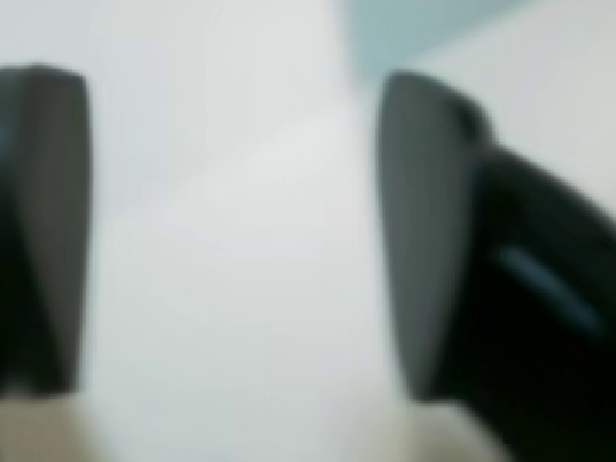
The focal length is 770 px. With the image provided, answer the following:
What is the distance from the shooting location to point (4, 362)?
3.70 inches

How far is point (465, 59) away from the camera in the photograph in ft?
0.845

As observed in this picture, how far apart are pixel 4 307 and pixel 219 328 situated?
0.112 m

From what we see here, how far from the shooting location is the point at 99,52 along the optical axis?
8.64 inches

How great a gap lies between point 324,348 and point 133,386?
51mm

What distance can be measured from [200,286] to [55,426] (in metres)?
0.050

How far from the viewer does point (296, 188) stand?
22.1cm

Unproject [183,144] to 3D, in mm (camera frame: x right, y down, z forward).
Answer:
(-36, -25, 216)

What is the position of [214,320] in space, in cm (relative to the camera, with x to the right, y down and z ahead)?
(-2.5, 2.3, 20.0)

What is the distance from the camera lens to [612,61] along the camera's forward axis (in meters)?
0.275

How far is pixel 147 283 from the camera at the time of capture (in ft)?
0.650

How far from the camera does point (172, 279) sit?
201 mm

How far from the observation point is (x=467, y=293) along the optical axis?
0.091 meters

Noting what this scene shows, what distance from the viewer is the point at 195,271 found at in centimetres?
20.3

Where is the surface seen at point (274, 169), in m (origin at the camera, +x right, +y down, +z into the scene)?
(-0.010, -0.018, 0.221)
